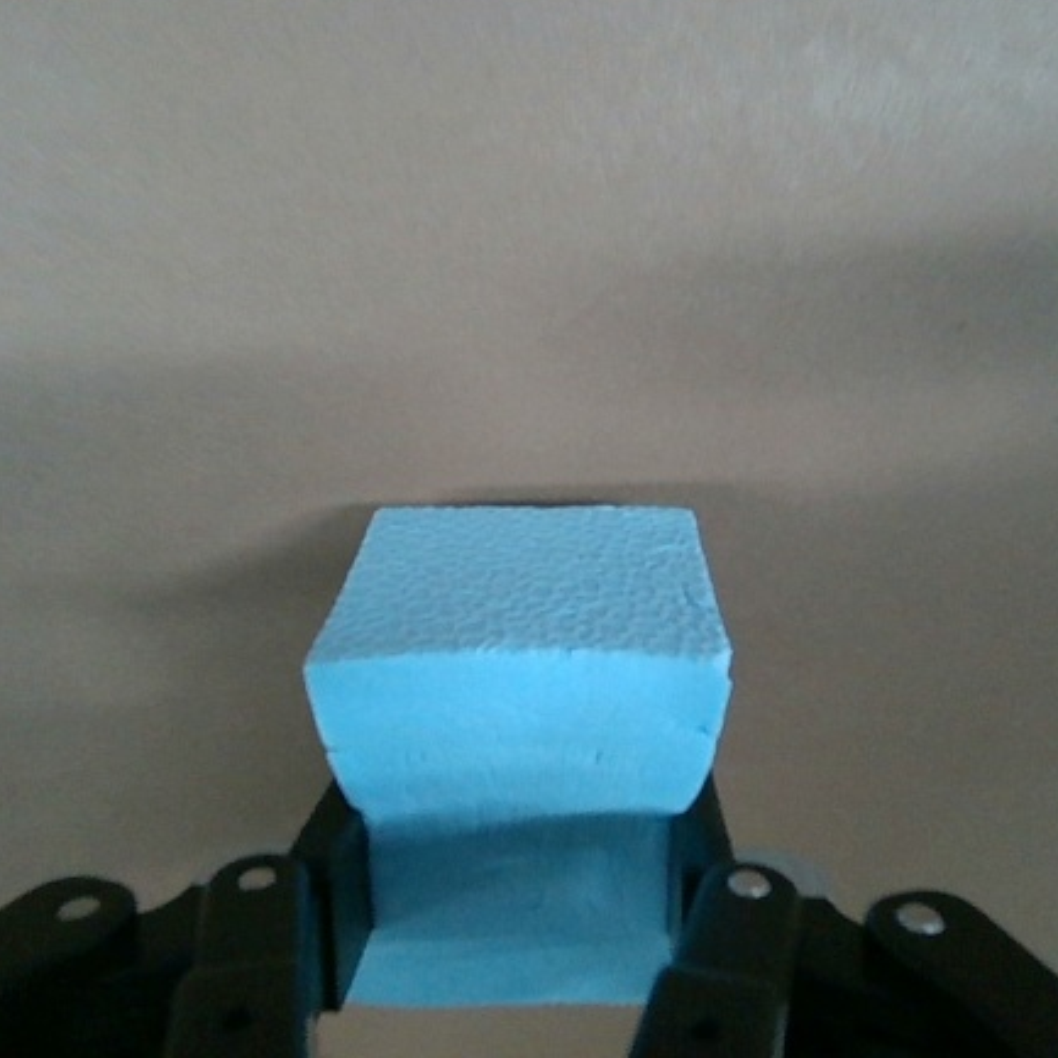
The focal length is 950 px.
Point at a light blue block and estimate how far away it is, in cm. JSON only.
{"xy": [521, 685], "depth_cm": 11.8}
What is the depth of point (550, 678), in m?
0.118
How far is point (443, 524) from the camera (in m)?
0.158
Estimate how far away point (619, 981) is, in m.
0.135
